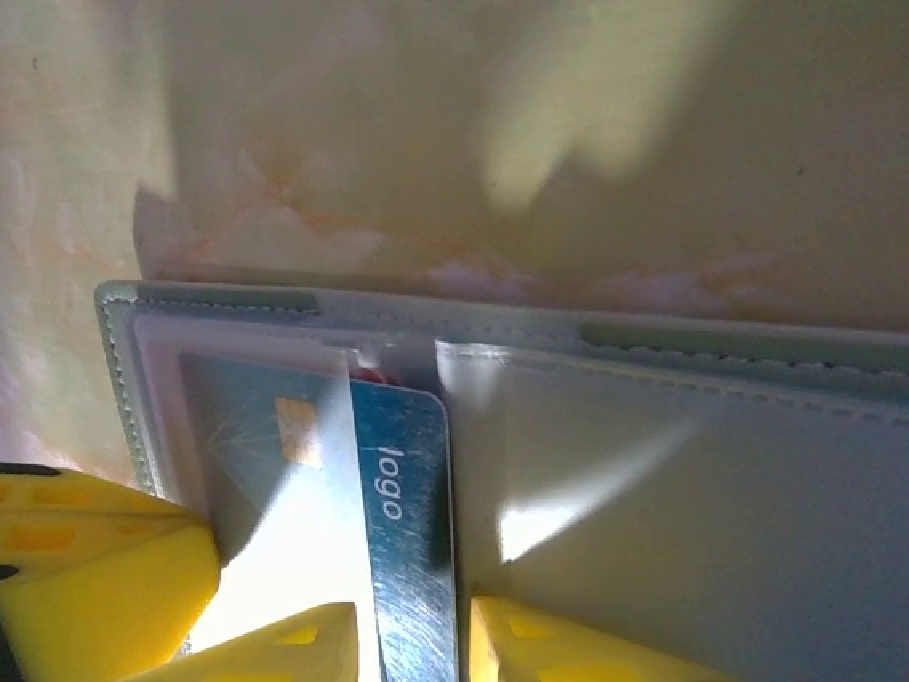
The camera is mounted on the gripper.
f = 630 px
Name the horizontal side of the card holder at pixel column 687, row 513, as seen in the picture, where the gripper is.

left

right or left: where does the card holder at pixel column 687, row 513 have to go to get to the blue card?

left

